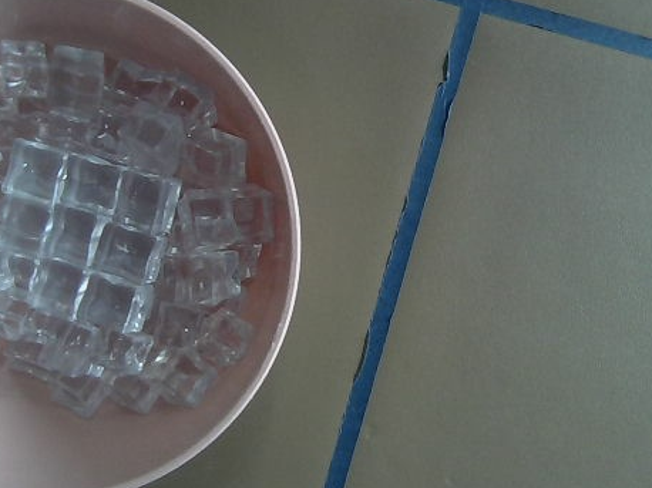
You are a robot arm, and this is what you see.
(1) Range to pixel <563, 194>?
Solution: Approximately 33.5 cm
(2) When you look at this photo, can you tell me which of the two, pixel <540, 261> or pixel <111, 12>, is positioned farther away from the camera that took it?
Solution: Pixel <540, 261>
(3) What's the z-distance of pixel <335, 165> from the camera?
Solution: Approximately 33.9 cm
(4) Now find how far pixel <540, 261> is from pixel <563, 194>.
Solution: Approximately 3.6 cm
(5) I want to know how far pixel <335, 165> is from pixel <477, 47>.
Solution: Approximately 9.4 cm
